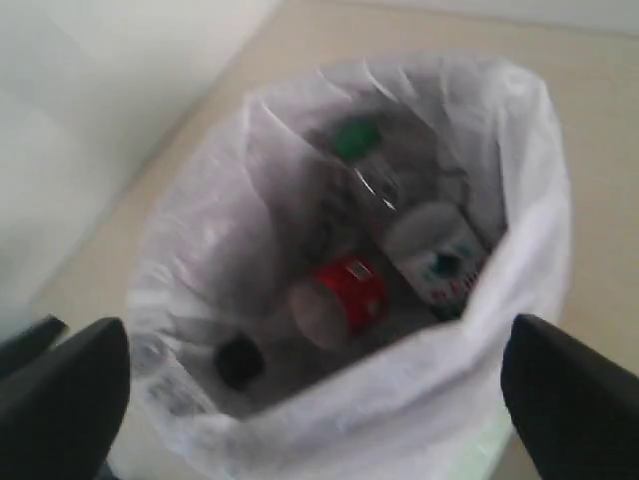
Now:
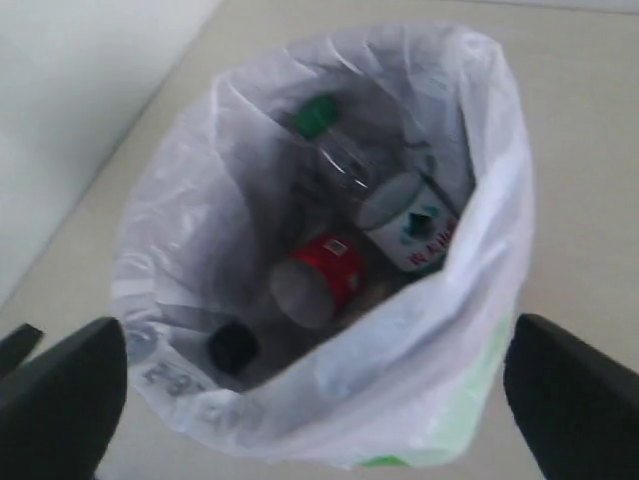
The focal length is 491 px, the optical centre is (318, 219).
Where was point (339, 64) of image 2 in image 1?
[374, 89]
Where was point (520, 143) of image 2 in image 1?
[557, 190]
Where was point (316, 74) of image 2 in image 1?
[350, 97]
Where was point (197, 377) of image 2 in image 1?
[198, 397]
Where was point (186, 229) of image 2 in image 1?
[207, 242]
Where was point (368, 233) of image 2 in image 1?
[394, 260]
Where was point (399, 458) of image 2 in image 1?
out of view
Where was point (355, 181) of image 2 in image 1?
[385, 202]
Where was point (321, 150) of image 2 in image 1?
[354, 169]
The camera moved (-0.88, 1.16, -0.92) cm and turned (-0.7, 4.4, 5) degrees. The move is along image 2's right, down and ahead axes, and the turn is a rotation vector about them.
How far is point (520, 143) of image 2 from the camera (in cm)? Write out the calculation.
In image 1: (557, 190)
Lens distortion: small
Without the rotation = (557, 190) rotated by (0.7, -4.4, -5) degrees = (509, 167)
Shift in y = 167 − 143 = 24 px
Pixels from centre = 167 − 219 = -52 px
Depth = (focal length × move down − pixels from centre × move ahead) ÷ shift = (491 × 1.16 − (-52) × (-0.92)) ÷ 24 = (569.56 − 47.84) ÷ 24 = 521.72 ÷ 24 = 21.7 cm
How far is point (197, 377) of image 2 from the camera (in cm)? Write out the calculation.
In image 1: (198, 397)
Lens distortion: small
Without the rotation = (198, 397) rotated by (0.7, -4.4, -5) degrees = (174, 405)
Shift in y = 405 − 377 = 28 px
Pixels from centre = 405 − 219 = 186 px
Depth = (focal length × move down − pixels from centre × move ahead) ÷ shift = (491 × 1.16 − 186 × (-0.92)) ÷ 28 = (569.56 − (-171.12)) ÷ 28 = 740.68 ÷ 28 = 26.5 cm
